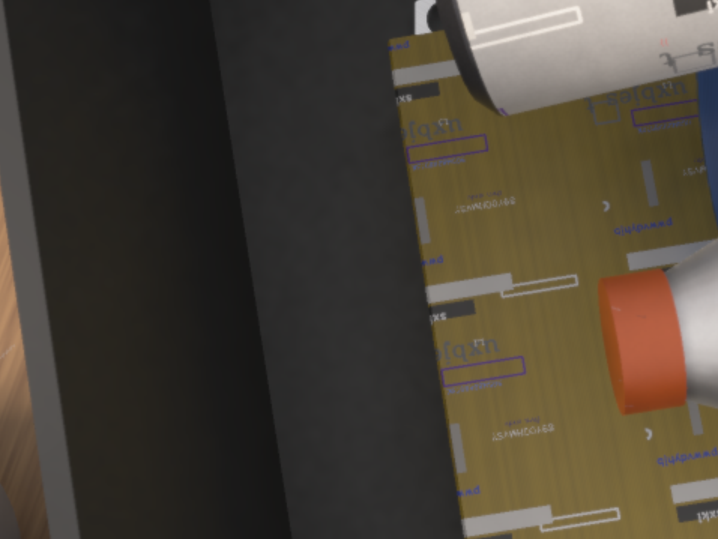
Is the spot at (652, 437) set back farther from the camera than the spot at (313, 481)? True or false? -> False.
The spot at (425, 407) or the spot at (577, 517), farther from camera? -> spot at (425, 407)
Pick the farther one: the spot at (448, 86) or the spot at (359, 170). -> spot at (359, 170)
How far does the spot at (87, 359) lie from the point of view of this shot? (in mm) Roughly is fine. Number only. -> 253
